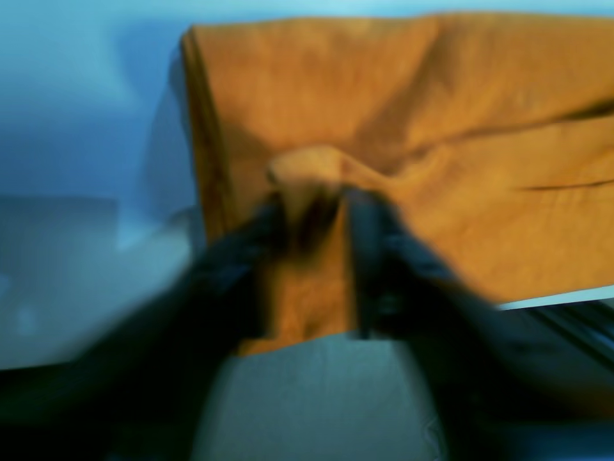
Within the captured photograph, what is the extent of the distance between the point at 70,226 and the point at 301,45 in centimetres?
13.6

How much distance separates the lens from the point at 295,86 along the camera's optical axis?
0.460 ft

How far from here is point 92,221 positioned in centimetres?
17.1

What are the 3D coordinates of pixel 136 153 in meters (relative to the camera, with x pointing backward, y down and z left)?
(-0.162, -0.035, 0.077)

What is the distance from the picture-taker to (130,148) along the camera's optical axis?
16.1 centimetres

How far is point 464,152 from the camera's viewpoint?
0.156 meters

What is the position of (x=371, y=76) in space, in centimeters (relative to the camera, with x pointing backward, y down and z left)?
(-14.3, -6.4, -2.7)

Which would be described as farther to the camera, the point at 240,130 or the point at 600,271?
the point at 600,271

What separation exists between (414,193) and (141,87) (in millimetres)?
127

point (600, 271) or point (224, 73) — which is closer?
point (224, 73)

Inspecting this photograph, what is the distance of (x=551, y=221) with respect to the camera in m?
0.180

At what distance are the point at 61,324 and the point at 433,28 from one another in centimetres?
23.0

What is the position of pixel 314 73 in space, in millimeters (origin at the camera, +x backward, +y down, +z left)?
(-140, -63, -3)

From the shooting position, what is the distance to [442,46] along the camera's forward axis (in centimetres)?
14.5

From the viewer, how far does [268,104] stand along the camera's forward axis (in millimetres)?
140

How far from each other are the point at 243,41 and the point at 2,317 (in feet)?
0.592

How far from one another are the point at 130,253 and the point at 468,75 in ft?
0.590

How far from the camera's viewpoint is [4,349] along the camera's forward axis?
7.32 inches

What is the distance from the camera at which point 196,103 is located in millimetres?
140

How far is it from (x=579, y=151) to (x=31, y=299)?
0.285 metres
